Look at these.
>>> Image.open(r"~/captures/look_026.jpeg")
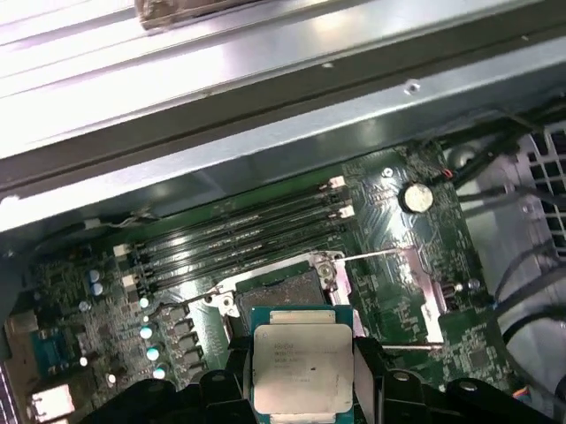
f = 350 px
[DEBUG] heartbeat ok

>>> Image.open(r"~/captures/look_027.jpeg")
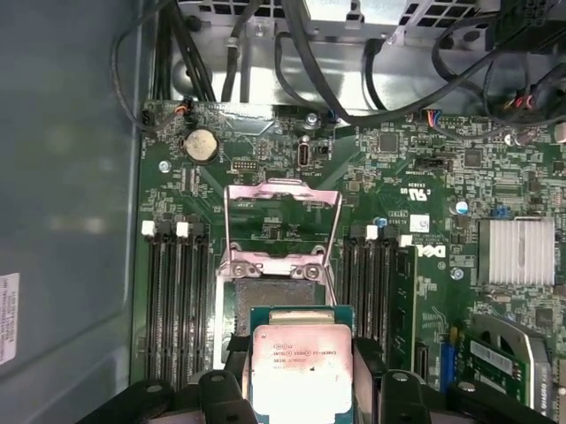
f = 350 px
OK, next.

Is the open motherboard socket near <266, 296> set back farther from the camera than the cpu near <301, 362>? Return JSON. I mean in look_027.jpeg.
{"answer": true}
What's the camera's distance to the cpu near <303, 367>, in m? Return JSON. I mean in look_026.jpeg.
{"answer_m": 0.150}
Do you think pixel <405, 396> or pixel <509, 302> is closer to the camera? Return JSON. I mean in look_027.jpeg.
{"answer": "pixel <405, 396>"}
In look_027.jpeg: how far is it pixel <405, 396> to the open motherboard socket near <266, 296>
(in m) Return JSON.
{"answer_m": 0.135}
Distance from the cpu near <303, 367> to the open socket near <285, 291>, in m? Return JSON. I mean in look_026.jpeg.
{"answer_m": 0.092}
